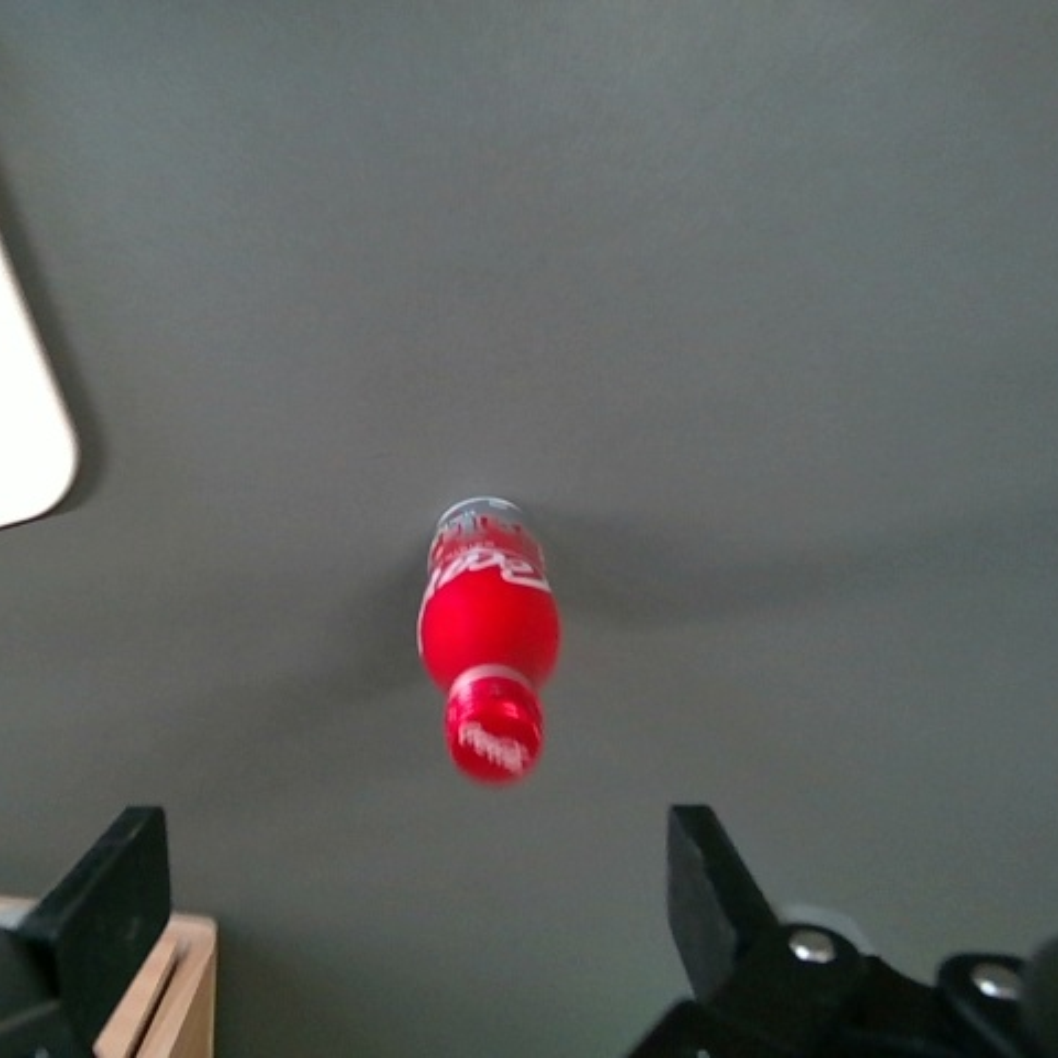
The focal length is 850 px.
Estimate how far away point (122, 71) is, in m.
0.352
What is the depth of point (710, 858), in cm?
11.7
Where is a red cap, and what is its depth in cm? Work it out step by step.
Location: (492, 706)
Edge pixels: (493, 666), (493, 781)
Apparent span = 781 - 666 = 115 px
Actual span ≈ 3.0 cm
Distance = focal length · actual span / apparent span = 850 · 3.0 / 115 = 22.2 cm
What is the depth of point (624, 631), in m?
0.413
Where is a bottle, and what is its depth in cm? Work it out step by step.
Location: (488, 622)
Edge pixels: (419, 640), (558, 640)
Apparent span = 558 - 419 = 139 px
Actual span ≈ 4.4 cm
Distance = focal length · actual span / apparent span = 850 · 4.4 / 139 = 26.9 cm
